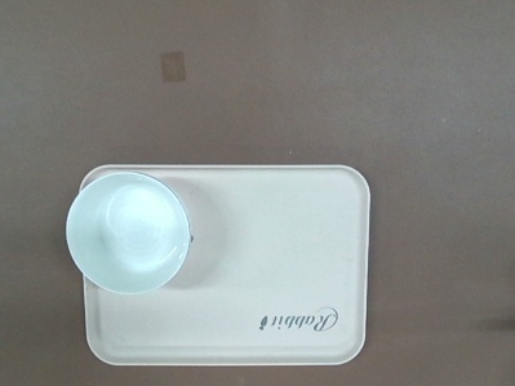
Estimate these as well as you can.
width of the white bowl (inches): 4.6
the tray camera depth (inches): 21.8
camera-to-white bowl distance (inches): 20.6
